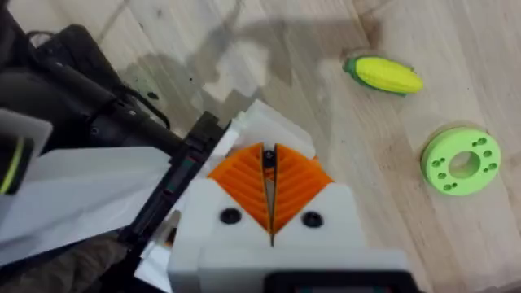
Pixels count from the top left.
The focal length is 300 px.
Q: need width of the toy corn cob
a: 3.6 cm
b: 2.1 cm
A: a
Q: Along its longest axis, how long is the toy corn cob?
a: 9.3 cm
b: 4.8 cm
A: a
